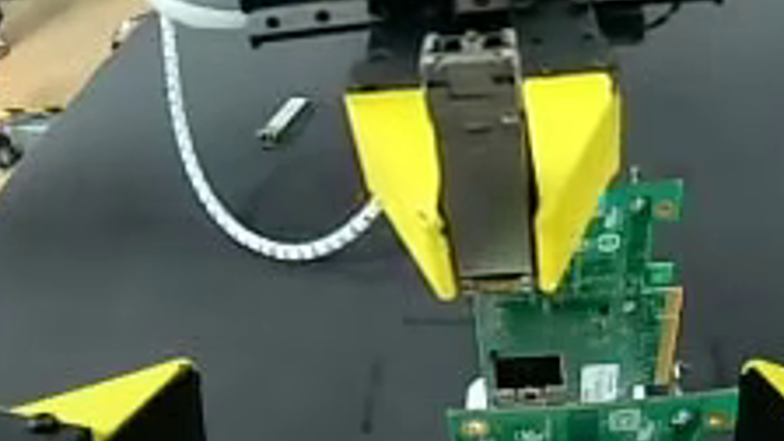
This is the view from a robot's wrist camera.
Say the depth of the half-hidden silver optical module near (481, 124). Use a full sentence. The range from the camera to the half-hidden silver optical module near (481, 124) is 12.3 cm.
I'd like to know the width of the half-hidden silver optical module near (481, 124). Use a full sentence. The span of the half-hidden silver optical module near (481, 124) from edge to edge is 1.6 cm.
